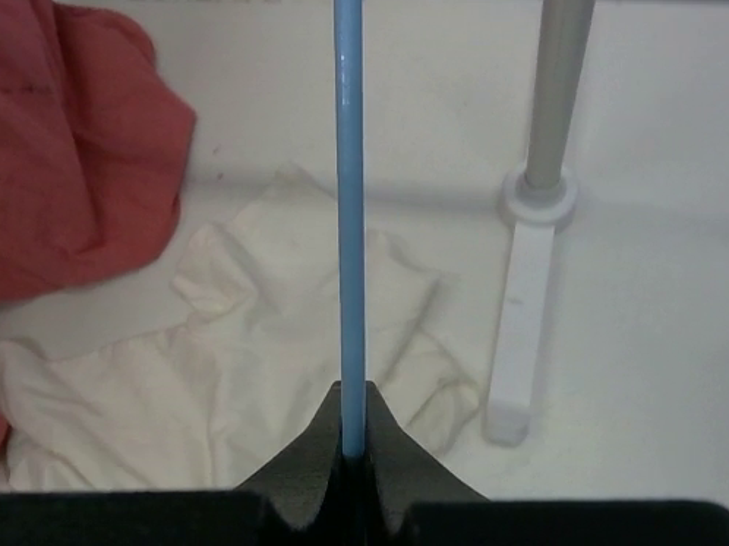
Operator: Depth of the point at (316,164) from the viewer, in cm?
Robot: approximately 50.3cm
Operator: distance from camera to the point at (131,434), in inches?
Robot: approximately 16.6in
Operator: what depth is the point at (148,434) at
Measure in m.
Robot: approximately 0.420m
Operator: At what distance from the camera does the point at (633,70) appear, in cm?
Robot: approximately 49.1cm
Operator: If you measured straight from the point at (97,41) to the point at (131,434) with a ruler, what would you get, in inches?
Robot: approximately 13.6in
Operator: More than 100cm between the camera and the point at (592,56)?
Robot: no
